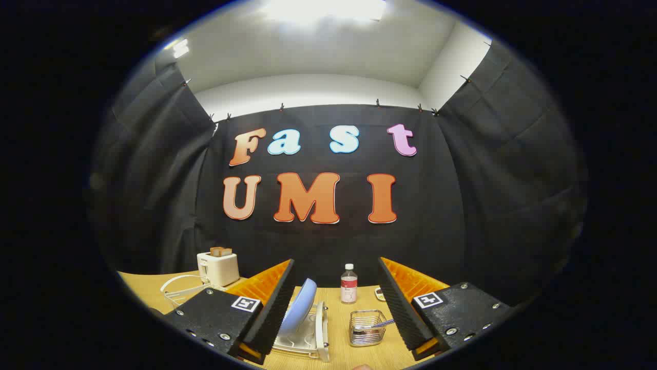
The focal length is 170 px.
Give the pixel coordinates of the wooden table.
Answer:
(342, 354)

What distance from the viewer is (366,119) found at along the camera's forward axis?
1051 millimetres

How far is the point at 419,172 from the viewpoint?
896 mm

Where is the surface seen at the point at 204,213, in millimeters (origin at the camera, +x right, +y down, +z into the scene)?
(-839, 163, 849)

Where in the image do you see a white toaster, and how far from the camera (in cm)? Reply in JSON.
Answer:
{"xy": [218, 266], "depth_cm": 48.1}

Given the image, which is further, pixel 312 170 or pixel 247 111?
pixel 247 111

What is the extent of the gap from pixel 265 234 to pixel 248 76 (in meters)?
2.528

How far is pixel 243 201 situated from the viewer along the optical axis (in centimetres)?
87.8

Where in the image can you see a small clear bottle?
(349,283)

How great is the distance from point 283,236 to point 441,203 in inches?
34.85

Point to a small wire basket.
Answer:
[366,328]

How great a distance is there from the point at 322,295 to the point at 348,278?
193 millimetres

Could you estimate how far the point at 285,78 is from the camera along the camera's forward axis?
1.724 meters

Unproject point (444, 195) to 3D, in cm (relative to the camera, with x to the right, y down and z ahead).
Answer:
(64.9, 2.6, 82.7)

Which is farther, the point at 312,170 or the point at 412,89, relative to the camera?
the point at 412,89

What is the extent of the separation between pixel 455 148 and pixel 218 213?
165.5 centimetres

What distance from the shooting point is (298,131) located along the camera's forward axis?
1029mm

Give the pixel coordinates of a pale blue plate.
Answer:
(300, 306)

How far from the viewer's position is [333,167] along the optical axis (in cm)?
92.5

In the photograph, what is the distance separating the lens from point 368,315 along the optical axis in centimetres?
37.1

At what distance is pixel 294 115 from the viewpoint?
1084mm

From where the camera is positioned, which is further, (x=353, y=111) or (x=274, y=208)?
(x=353, y=111)

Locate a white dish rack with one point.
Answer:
(310, 333)
